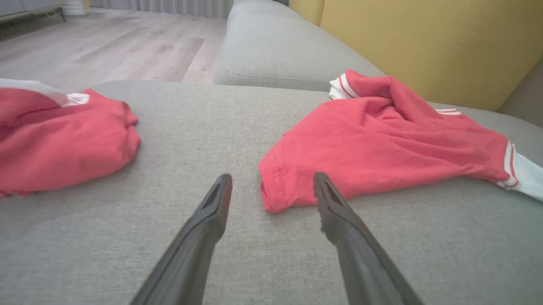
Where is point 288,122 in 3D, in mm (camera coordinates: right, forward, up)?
(24, 284, 54)

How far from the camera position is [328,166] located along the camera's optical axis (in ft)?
0.65

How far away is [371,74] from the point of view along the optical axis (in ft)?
2.03

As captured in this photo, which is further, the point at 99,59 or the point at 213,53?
the point at 213,53

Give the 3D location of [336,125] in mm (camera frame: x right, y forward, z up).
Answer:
(73, 234, 41)

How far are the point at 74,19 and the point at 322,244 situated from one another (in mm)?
3346

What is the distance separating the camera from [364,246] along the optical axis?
0.07 m

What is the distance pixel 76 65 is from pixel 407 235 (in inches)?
71.44

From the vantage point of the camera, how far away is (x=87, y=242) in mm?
145

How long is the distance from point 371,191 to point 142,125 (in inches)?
10.52

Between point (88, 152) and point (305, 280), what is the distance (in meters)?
0.19

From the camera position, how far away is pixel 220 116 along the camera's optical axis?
0.28m

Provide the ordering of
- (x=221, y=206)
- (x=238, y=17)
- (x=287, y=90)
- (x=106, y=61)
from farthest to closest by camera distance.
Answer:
(x=106, y=61) > (x=238, y=17) > (x=287, y=90) > (x=221, y=206)

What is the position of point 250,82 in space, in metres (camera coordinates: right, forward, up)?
(-0.053, 0.542, 0.207)

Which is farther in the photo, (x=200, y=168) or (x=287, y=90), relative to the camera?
(x=287, y=90)

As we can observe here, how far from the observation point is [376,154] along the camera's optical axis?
215 mm

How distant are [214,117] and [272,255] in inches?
7.57

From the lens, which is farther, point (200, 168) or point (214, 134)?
point (214, 134)

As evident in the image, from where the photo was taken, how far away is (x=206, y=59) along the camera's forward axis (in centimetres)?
158.7

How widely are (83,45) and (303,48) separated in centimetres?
184.5

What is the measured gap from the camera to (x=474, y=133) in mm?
267

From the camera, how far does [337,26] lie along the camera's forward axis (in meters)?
1.12

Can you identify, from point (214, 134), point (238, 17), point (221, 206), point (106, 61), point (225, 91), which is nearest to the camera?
point (221, 206)
